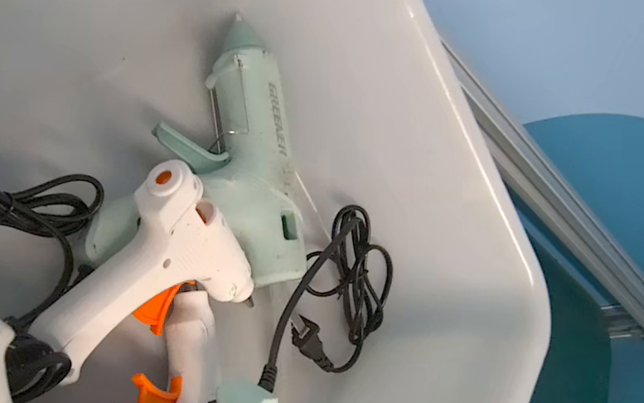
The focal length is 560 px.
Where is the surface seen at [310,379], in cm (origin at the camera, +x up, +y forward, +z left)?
(-11.2, 36.6, 1.0)

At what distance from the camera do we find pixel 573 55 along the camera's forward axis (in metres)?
0.489

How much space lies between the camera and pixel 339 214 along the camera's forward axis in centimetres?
38.2

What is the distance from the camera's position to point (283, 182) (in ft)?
1.077

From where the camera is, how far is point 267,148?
12.83 inches

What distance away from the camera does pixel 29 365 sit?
204 millimetres

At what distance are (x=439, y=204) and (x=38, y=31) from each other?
0.839 ft

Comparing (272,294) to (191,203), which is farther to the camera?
(272,294)

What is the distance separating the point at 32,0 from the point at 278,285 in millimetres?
214

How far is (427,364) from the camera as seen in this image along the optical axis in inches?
13.99

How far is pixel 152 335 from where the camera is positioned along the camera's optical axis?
287mm

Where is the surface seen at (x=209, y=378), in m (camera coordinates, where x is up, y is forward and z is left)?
(-0.084, 0.272, 0.058)

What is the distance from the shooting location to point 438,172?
1.194 ft

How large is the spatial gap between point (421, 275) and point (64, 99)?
255 mm

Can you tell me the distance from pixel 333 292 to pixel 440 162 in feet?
0.377

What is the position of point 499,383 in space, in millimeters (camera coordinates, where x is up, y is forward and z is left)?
(-97, 322, -98)

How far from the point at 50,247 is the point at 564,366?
23.62 inches

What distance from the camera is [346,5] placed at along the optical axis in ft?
1.106

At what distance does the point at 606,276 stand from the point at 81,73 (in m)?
0.602

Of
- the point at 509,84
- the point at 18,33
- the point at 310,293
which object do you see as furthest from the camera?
the point at 509,84

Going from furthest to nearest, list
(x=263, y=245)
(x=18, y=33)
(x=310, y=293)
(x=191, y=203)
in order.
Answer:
(x=310, y=293)
(x=263, y=245)
(x=191, y=203)
(x=18, y=33)

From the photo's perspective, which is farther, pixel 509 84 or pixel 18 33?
pixel 509 84

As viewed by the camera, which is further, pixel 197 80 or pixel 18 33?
pixel 197 80
